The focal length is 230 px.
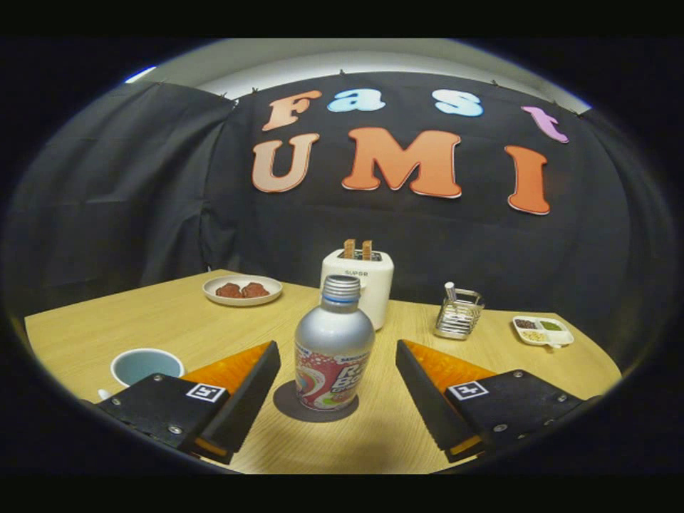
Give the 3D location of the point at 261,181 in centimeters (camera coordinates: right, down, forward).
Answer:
(-30.0, -33.0, 80.8)

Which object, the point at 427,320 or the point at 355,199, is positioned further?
the point at 355,199

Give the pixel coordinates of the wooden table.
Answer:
[83,335]

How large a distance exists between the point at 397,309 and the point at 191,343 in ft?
1.580

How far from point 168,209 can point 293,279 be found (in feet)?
1.953

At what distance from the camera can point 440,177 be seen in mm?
622

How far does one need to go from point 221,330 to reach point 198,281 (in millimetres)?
370

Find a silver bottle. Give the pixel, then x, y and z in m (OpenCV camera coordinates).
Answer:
(333, 345), at (-0.007, 0.080, 0.171)

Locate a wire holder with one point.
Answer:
(459,313)

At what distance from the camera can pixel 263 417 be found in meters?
0.185

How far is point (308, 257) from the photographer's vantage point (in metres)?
0.805

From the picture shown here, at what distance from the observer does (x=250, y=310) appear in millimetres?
483

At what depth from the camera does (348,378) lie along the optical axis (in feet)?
0.607

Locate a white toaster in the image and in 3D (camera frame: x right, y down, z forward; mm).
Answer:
(368,284), at (47, 57, 411)

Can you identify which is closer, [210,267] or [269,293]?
[269,293]

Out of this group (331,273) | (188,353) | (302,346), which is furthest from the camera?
(331,273)

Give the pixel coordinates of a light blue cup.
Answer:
(146, 365)

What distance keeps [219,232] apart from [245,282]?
32.6 centimetres

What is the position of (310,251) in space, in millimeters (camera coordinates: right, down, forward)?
(-109, -19, 798)

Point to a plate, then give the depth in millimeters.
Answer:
[243,290], 567 millimeters

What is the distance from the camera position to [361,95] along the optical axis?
63.2 cm

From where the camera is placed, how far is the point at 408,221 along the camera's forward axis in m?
0.679

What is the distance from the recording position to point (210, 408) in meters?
0.057
